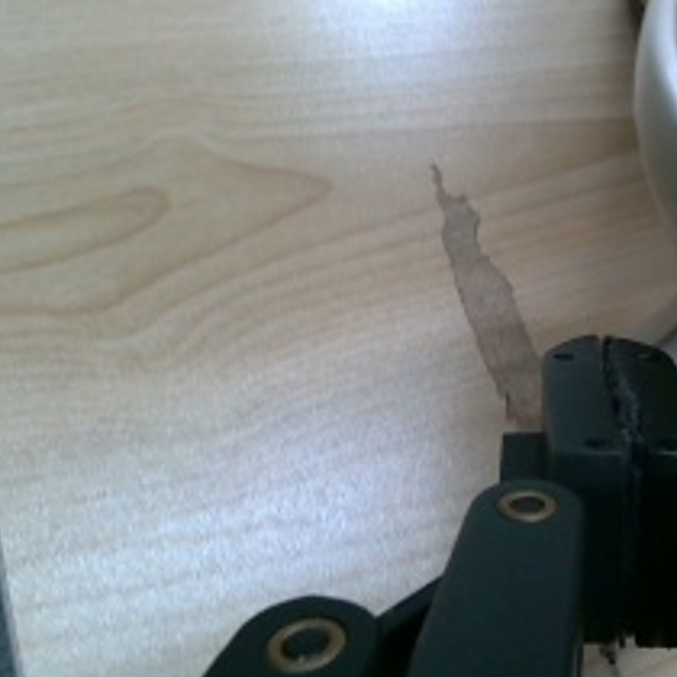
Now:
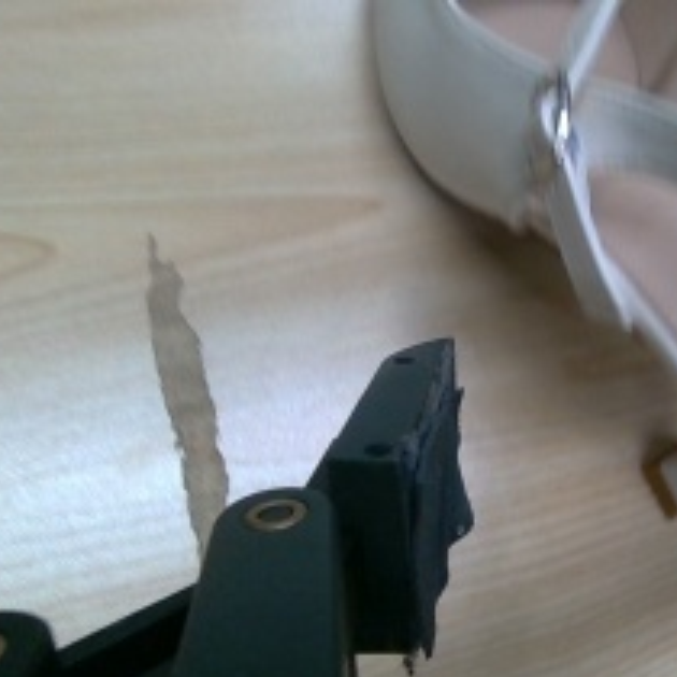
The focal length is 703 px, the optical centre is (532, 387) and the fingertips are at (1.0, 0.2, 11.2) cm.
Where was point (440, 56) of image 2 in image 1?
out of view
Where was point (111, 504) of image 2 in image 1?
[440, 493]
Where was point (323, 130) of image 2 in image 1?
[597, 47]
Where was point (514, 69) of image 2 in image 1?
out of view
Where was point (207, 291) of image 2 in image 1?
[509, 227]
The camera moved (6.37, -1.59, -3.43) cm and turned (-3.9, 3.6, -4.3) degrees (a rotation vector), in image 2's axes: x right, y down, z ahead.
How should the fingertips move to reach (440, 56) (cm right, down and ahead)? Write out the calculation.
In image 1: out of view, so can't triangulate
Depth by eye ≈ 15.6 cm
Right of the camera = (x - centre x) · depth / focal length = (440 - 532) · 15.6 / 703 = -2.0 cm
Down from the camera = (y - centre y) · depth / focal length = (56 - 387) · 15.6 / 703 = -7.3 cm
Offset = (right, down, depth) - fingertips = (-2.0, -7.3, 15.6) - (1.0, 0.2, 11.2) = (-3.0, -7.5, 4.4) cm
Between the fingers? no
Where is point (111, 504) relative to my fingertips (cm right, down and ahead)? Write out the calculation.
In image 1: (440, 493)
Lens distortion: small
Without the rotation = (440, 493) rotated by (3.9, -3.6, 4.3) degrees = (390, 437)
Disparity in x = 390 - 111 = 279 px
Pixels from centre = 390 - 532 = -142 px
Depth = (focal length · move right - pixels from centre · move ahead) / disparity = (703 · 6.37 - (-142) · (-3.43)) / 279 = (4478.11 - 487.06) / 279 = 3991.05 / 279 = 14.3 cm
Right of the camera = (x - centre x) · depth / focal length = (111 - 532) · 14.3 / 703 = -8.6 cm
Down from the camera = (y - centre y) · depth / focal length = (504 - 387) · 14.3 / 703 = 2.4 cm
Offset = (right, down, depth) - fingertips = (-8.6, 2.4, 14.3) - (1.0, 0.2, 11.2) = (-9.6, 2.2, 3.1) cm
Between the fingers? no
